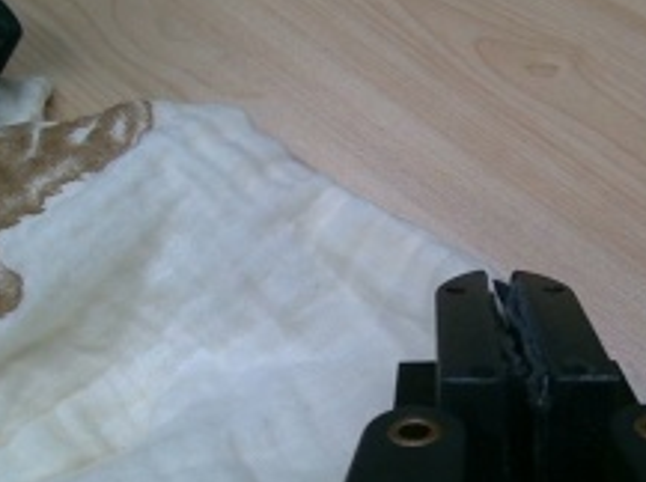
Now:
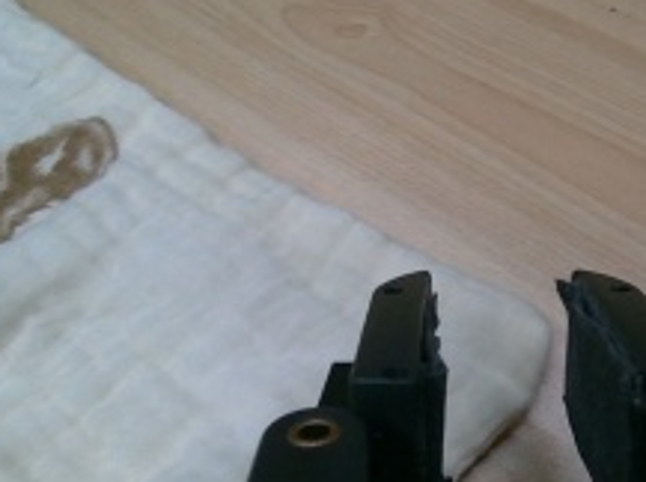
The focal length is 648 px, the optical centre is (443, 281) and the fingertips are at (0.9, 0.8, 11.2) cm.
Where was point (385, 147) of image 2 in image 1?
[585, 194]
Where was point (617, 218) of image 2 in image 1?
out of view
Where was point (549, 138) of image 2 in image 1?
out of view
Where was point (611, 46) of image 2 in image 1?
out of view
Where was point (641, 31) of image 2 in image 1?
out of view
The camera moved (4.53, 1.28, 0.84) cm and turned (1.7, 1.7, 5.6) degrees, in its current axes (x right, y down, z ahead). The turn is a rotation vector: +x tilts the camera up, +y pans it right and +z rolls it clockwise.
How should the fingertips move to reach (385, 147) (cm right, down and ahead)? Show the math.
Match in image 1: (585, 194)
Lens distortion: small
With the camera's turn undone = (585, 194) rotated by (-1.7, -1.7, -5.6) degrees = (556, 202)
Shift in x = 556 - 385 = 171 px
Pixels from centre = 556 - 443 = 113 px
Depth = (focal length * move right - pixels from centre * move ahead) / shift = (648 * 4.53 - 113 * 0.84) / 171 = (2935.44 - 94.92) / 171 = 2840.52 / 171 = 16.6 cm
Right of the camera = (x - centre x) * depth / focal length = (385 - 443) * 16.6 / 648 = -1.5 cm
Down from the camera = (y - centre y) * depth / focal length = (147 - 281) * 16.6 / 648 = -3.4 cm
Offset = (right, down, depth) - fingertips = (-1.5, -3.4, 16.6) - (0.9, 0.8, 11.2) = (-2.4, -4.2, 5.4) cm
Between the fingers? no
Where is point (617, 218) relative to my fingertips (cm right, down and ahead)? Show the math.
Match in image 1: out of view, so can't triangulate
Depth by eye ≈ 15.6 cm
Right of the camera = (x - centre x) * depth / focal length = (617 - 443) * 15.6 / 648 = 4.2 cm
Down from the camera = (y - centre y) * depth / focal length = (218 - 281) * 15.6 / 648 = -1.5 cm
Offset = (right, down, depth) - fingertips = (4.2, -1.5, 15.6) - (0.9, 0.8, 11.2) = (3.3, -2.3, 4.4) cm
Between the fingers? no
